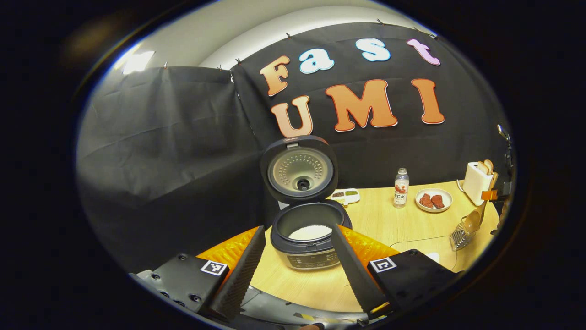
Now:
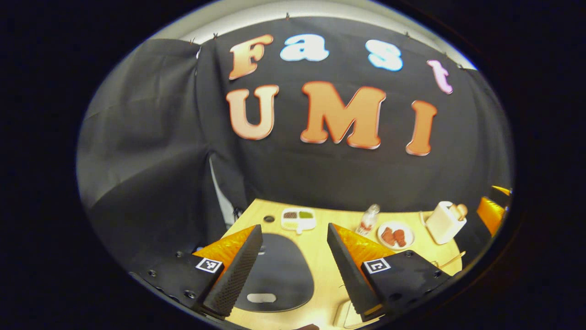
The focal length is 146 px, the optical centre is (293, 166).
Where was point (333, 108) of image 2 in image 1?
[351, 102]
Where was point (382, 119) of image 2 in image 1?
[391, 101]
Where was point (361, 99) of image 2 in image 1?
[370, 90]
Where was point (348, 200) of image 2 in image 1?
[386, 175]
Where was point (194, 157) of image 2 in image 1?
[255, 160]
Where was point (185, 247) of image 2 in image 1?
hidden
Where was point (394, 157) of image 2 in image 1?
[415, 129]
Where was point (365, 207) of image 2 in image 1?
hidden
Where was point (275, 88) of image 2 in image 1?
[306, 97]
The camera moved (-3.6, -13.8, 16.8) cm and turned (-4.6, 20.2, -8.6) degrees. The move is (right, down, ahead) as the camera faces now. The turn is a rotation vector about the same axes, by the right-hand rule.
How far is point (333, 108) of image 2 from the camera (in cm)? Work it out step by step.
Same point in image 1: (351, 102)
Lens distortion: too large to triangulate
Depth: about 54.1 cm
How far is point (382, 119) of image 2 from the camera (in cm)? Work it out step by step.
Same point in image 1: (391, 101)
Lens distortion: too large to triangulate
Depth: about 50.1 cm
